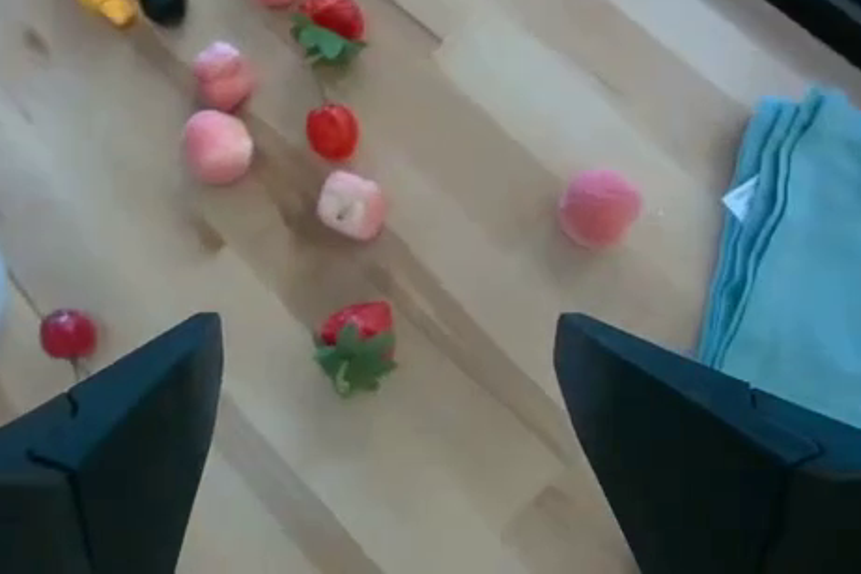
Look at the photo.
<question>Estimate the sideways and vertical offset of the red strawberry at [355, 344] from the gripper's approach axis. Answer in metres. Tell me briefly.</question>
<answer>It's 0.008 m left and 0.071 m down.</answer>
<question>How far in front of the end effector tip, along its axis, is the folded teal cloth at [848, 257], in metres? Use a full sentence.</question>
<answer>Counting only the direction the gripper points, the folded teal cloth at [848, 257] is ahead of the jaw tips by 0.141 m.</answer>
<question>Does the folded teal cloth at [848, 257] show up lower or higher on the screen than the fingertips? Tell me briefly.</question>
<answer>In the photo, the folded teal cloth at [848, 257] appears higher than the fingertips.</answer>
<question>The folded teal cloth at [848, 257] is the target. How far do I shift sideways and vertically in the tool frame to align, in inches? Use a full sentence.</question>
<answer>It's 7.9 in right and 1.7 in down in the gripper's frame.</answer>
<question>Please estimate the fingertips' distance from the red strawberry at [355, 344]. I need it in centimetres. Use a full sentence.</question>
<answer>From the end effector fingertips to the red strawberry at [355, 344] it is 13.6 cm.</answer>
